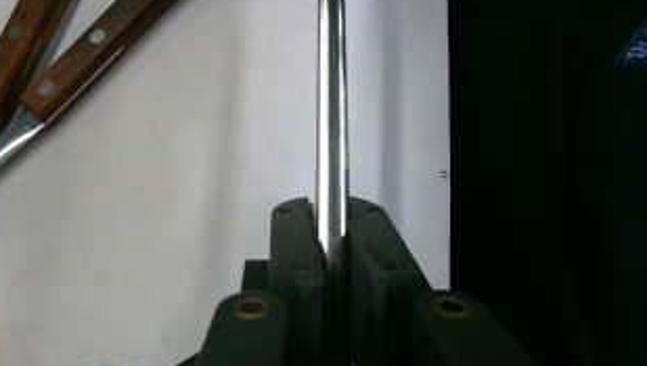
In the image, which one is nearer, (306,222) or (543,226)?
(306,222)

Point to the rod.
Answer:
[329, 99]

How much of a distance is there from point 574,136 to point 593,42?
0.07 metres

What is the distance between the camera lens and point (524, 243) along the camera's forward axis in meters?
0.20

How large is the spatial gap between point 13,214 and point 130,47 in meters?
0.08

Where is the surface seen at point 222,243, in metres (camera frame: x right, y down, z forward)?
(-0.034, 0.020, 0.150)

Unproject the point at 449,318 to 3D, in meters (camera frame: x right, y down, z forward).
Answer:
(0.018, 0.020, 0.068)

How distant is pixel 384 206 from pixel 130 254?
0.09 m

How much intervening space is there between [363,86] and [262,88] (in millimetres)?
37

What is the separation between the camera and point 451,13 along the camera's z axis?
0.19m

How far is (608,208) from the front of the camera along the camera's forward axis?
0.627 feet

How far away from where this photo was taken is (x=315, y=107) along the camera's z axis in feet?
0.55

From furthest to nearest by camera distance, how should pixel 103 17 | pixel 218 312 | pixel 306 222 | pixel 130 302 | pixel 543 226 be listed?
1. pixel 543 226
2. pixel 103 17
3. pixel 130 302
4. pixel 306 222
5. pixel 218 312

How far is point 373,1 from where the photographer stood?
183 millimetres

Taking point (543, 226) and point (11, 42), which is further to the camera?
point (543, 226)

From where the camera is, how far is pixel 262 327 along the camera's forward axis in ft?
0.21

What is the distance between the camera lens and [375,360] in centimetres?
7.7

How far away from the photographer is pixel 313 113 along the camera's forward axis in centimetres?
16.6
